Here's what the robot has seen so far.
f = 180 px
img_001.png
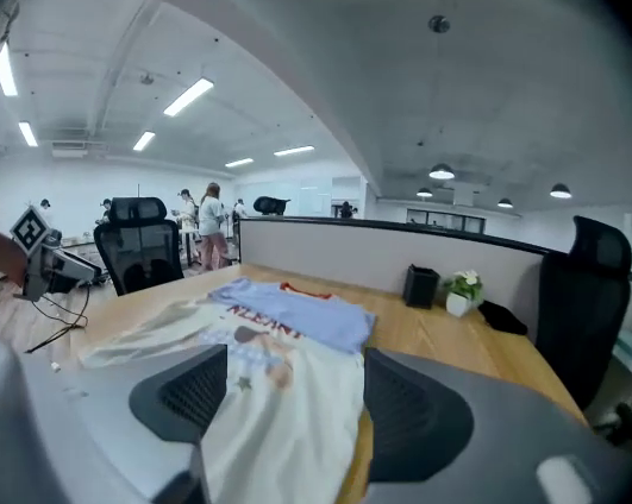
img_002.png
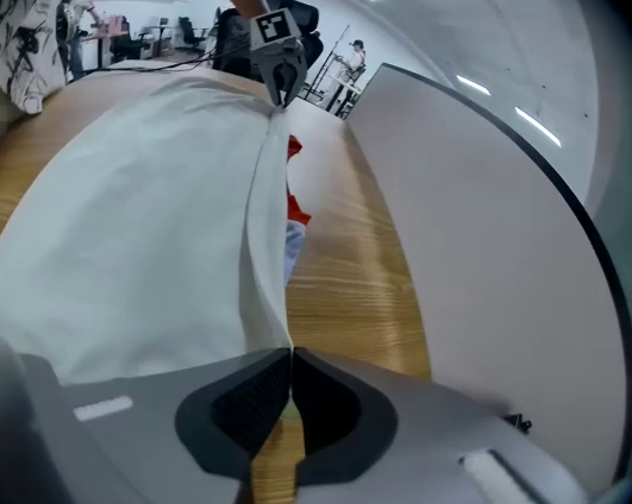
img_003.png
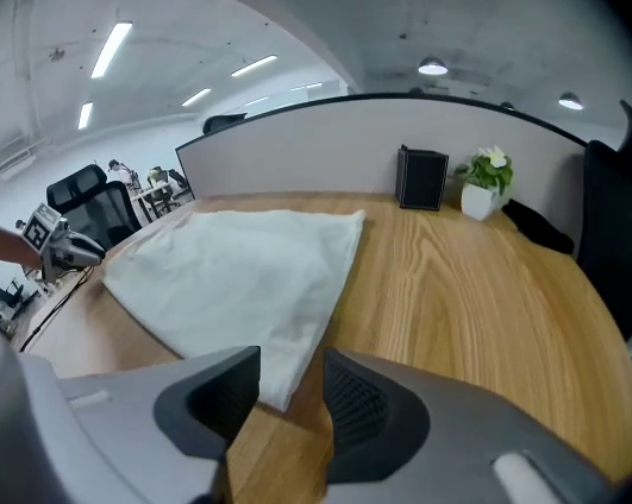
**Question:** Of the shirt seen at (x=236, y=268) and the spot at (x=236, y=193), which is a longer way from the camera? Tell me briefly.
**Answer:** Farther: the spot at (x=236, y=193)

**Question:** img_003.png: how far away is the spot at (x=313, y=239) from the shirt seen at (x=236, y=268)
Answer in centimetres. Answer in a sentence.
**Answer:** That's roughly 12 centimeters.

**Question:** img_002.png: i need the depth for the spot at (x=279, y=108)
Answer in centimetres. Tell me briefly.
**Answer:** Depth: 32 centimeters.

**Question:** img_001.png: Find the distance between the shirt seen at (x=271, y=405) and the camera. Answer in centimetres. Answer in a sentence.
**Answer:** I'd say 19 centimeters.

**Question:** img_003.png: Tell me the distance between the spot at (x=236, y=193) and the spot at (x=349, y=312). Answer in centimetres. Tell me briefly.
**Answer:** About 63 centimeters apart.

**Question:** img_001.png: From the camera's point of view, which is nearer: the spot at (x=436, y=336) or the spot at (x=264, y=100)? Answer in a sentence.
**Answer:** Pretty sure it's the spot at (x=436, y=336).

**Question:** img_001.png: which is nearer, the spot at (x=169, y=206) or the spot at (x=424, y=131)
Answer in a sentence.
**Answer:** The closer one is the spot at (x=424, y=131).

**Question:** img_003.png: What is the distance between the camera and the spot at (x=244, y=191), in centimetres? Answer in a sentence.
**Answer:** It's roughly 61 centimeters from the lens.

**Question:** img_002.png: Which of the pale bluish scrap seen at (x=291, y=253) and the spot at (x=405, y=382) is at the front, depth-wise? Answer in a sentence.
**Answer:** The spot at (x=405, y=382) is closest.

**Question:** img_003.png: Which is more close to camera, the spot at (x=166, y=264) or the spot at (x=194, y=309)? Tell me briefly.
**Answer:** Going with the spot at (x=194, y=309).

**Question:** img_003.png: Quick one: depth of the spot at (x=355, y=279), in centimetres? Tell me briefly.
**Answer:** 21 centimeters, roughly.

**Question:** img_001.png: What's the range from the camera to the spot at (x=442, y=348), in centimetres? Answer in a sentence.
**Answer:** The depth is 33 centimeters.

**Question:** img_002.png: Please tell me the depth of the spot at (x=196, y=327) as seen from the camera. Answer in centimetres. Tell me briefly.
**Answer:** 11 centimeters, roughly.

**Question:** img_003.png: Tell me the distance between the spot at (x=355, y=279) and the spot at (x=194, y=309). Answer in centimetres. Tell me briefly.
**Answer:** Estimated: 19 centimeters.

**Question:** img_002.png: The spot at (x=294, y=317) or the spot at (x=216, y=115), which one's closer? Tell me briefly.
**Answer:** the spot at (x=294, y=317)

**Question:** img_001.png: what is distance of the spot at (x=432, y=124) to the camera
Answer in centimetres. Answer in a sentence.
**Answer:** Its depth is about 305 centimeters.

